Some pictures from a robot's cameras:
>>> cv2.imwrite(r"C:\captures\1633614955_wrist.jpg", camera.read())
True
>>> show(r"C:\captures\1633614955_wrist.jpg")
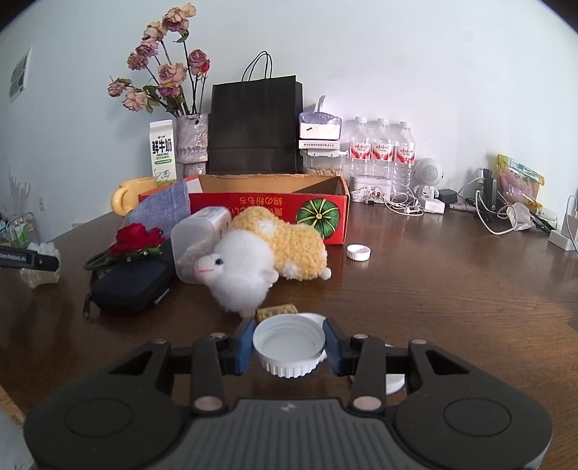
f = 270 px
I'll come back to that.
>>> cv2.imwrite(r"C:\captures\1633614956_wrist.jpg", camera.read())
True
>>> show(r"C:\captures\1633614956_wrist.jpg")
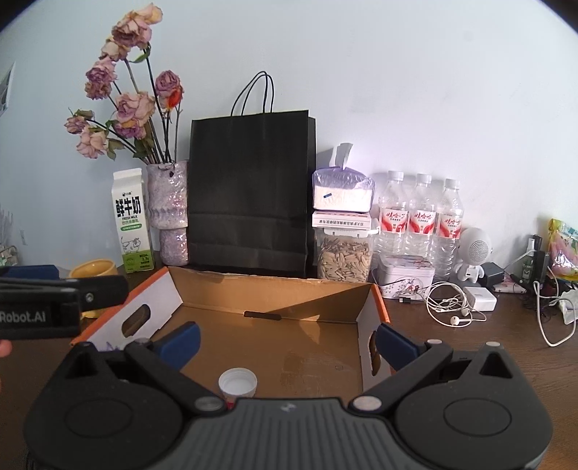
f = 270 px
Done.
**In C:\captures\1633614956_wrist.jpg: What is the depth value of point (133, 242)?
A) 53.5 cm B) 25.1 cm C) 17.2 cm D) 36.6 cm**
A

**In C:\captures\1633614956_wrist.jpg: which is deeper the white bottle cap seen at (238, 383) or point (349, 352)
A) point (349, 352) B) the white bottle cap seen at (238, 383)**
A

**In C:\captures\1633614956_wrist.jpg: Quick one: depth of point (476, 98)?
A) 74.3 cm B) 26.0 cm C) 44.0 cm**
C

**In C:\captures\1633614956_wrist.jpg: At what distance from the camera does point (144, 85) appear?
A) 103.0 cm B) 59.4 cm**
B

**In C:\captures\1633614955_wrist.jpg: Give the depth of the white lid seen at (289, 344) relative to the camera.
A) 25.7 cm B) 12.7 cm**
B

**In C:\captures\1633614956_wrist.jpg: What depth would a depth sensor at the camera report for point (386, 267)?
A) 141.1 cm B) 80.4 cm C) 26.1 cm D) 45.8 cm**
D

